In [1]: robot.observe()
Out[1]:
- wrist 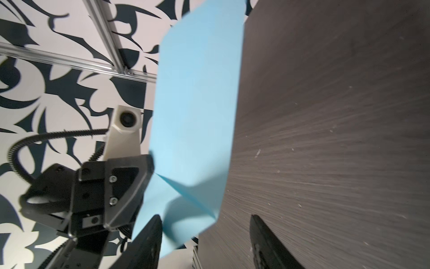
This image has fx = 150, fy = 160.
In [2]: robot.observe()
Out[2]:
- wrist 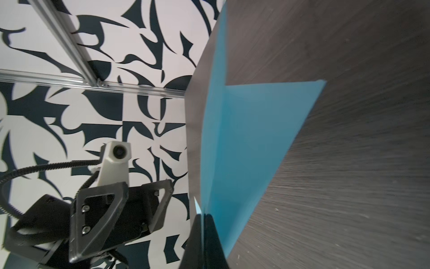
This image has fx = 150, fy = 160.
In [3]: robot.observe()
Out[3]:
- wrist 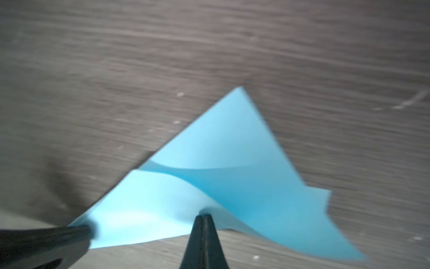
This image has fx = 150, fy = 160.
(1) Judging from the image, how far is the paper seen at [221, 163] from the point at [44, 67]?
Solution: 0.114 m.
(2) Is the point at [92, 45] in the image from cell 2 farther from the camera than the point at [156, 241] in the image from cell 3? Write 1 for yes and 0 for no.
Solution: 1
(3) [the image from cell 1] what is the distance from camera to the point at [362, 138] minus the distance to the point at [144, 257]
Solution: 0.072 m.
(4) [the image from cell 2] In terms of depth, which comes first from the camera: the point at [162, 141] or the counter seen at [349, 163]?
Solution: The counter seen at [349, 163].
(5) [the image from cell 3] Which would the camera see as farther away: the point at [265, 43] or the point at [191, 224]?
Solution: The point at [191, 224].
